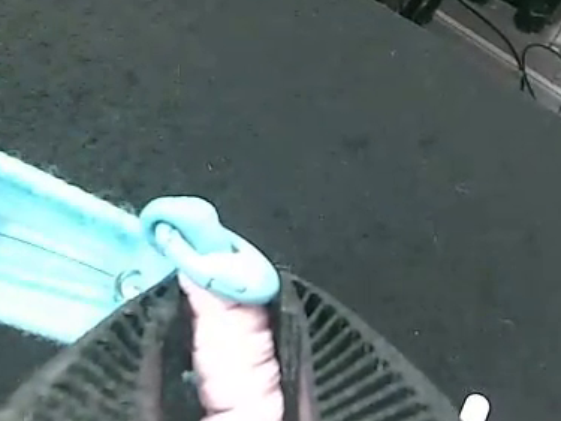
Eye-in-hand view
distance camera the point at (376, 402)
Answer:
roughly 98 millimetres
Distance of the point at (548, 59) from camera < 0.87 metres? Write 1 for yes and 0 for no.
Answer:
0
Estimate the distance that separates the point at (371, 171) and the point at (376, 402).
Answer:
roughly 295 millimetres
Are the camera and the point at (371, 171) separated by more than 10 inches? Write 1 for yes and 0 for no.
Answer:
1
